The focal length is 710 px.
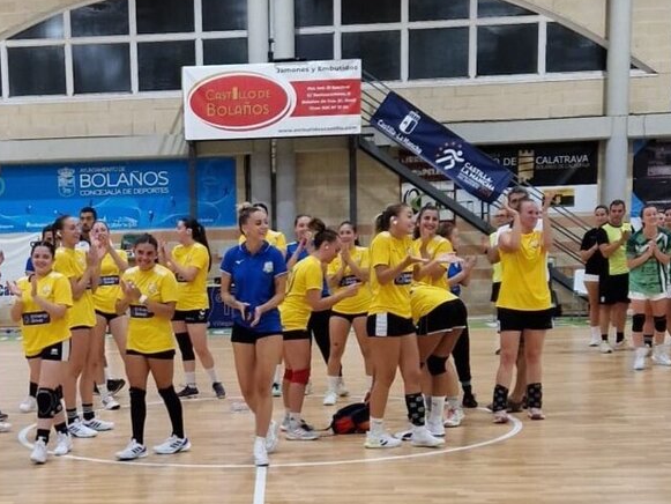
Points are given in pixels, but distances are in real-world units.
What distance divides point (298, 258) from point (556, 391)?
9.12ft

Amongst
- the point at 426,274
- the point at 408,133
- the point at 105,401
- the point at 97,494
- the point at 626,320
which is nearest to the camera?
the point at 97,494

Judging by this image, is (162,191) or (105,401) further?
(162,191)

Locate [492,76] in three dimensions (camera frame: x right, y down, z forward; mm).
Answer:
(2764, -3068, 12201)

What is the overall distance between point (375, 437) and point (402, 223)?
1567 mm

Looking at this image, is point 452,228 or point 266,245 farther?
point 452,228

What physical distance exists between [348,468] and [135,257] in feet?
6.72

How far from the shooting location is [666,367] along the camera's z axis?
7.54 meters

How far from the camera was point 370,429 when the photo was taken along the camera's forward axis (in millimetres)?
5195

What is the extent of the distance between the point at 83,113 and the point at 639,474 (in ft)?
37.5

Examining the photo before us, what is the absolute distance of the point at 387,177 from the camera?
41.4 ft

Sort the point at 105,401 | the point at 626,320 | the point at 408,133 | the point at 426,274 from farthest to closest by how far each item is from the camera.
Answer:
the point at 408,133
the point at 626,320
the point at 105,401
the point at 426,274

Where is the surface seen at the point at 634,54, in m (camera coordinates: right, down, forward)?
(5.15, -3.39, 11.80)

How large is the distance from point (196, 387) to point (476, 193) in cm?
612

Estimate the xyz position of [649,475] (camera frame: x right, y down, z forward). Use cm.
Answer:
(201, 143, 439)

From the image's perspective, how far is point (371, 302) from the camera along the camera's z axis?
16.6ft

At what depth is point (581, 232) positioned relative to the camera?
40.0ft

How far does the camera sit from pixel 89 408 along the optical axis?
600cm

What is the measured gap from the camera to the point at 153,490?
445cm

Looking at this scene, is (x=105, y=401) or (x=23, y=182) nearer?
(x=105, y=401)

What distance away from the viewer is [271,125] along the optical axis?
11.6 m

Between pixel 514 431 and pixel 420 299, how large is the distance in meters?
1.32

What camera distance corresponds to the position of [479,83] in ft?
40.1
